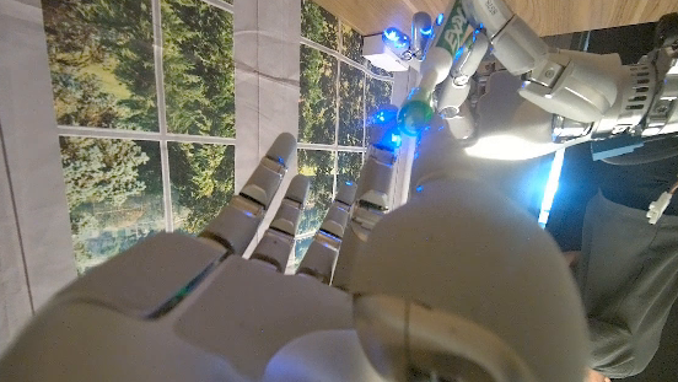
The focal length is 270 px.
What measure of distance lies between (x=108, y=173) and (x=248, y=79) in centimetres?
26.7

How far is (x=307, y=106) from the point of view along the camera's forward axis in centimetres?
63.1

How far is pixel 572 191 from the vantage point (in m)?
1.553

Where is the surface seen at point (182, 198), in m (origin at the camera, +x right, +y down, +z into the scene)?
(-0.262, 0.013, 0.448)

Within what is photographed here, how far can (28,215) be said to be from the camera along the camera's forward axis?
0.318m

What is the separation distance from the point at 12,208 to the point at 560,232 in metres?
2.061

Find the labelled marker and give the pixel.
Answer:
(453, 36)

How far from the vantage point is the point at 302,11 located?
0.589 meters

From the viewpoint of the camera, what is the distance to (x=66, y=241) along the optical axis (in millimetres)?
345

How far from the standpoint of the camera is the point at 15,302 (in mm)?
316

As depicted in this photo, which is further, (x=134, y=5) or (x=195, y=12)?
(x=195, y=12)

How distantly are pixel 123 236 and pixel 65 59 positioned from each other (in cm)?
21.8

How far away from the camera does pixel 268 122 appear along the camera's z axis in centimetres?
55.6

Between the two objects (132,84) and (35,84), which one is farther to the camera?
(132,84)

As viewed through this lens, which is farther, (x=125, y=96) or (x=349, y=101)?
(x=349, y=101)

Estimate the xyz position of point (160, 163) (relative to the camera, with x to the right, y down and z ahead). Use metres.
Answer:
(-0.277, -0.037, 0.418)

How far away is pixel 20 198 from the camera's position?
12.26 inches

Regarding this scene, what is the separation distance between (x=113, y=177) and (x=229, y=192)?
17.4 centimetres
